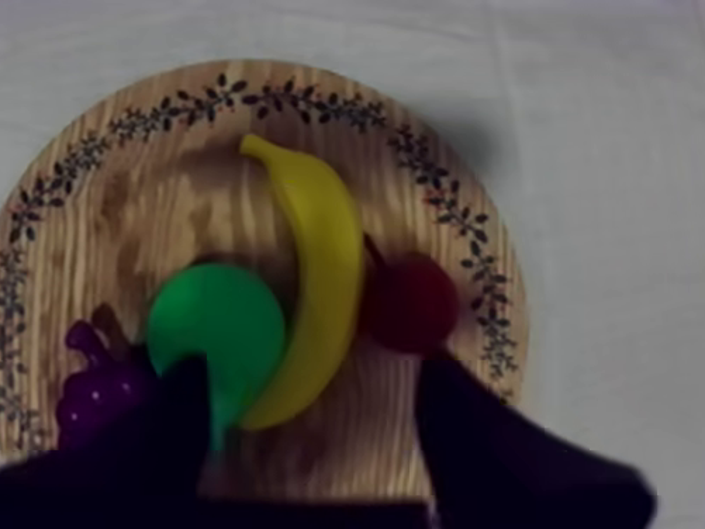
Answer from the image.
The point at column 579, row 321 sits 12.4 in from the camera.
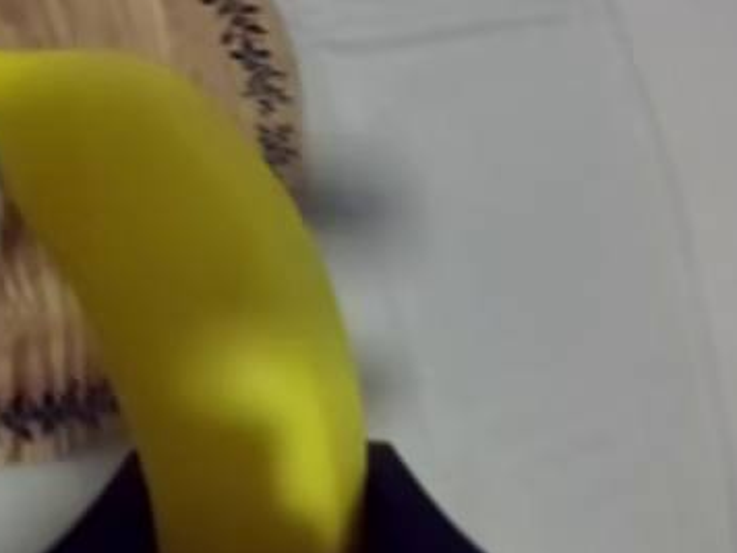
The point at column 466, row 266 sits 16.2 in from the camera.
